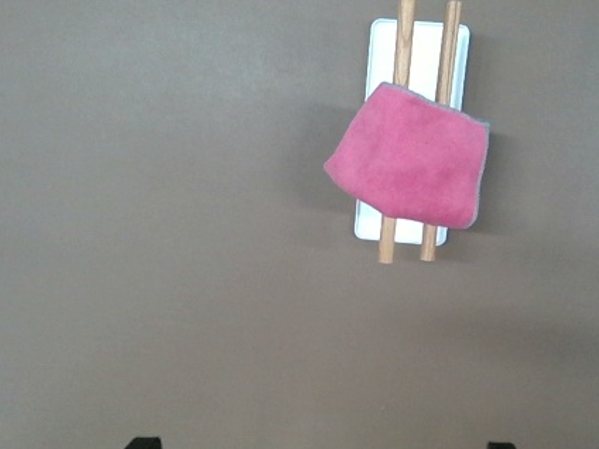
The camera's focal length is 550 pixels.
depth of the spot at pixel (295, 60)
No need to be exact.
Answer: 63 cm.
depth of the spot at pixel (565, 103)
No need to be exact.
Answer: 58 cm.
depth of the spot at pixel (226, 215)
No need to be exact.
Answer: 67 cm.
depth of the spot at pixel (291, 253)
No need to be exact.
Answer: 66 cm.
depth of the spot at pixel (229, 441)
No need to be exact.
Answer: 71 cm.
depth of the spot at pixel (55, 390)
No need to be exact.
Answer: 74 cm.
